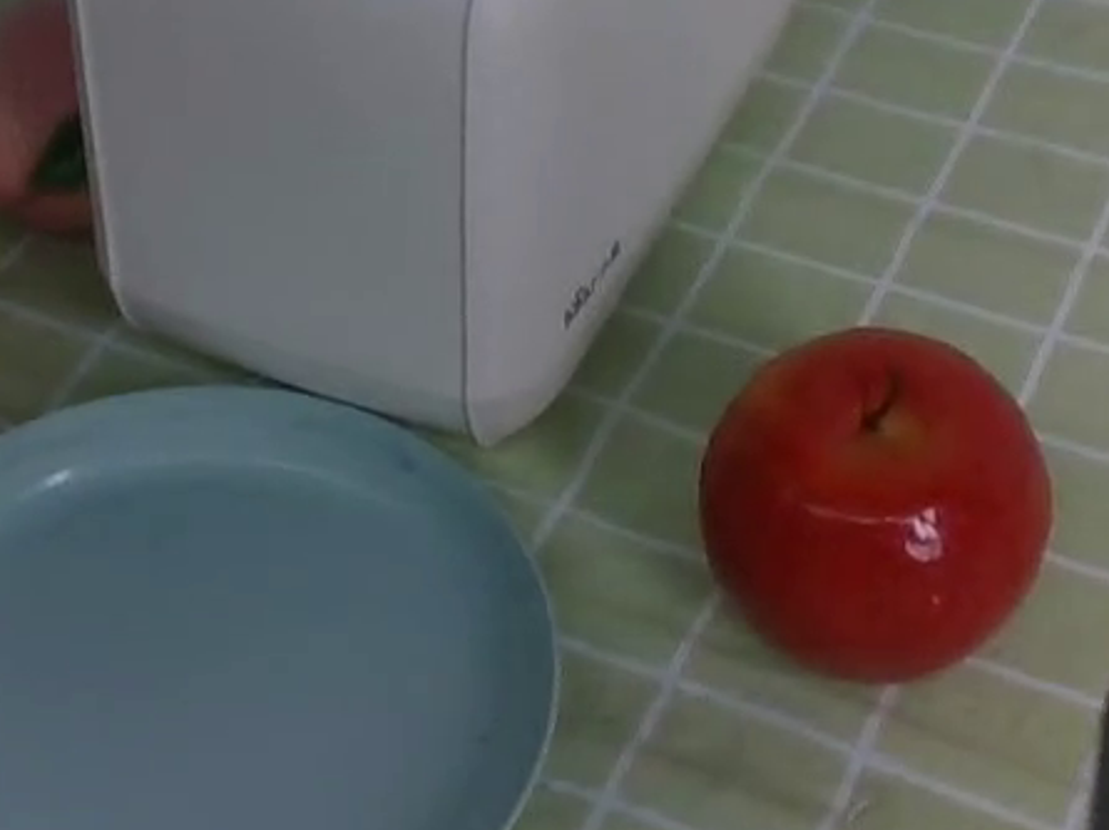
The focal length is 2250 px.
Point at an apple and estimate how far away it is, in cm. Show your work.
Pixel: (876, 470)
Edges: (750, 378), (999, 627)
Apparent span = √((999 - 750)² + (627 - 378)²) = 352 px
Real span ≈ 7.9 cm
Depth = focal length · real span / apparent span = 2250 · 7.9 / 352 = 50.5 cm
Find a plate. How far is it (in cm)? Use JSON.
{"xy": [170, 682], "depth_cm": 55.5}
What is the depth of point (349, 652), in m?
0.560
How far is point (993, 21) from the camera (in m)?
0.741
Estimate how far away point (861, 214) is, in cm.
67.6
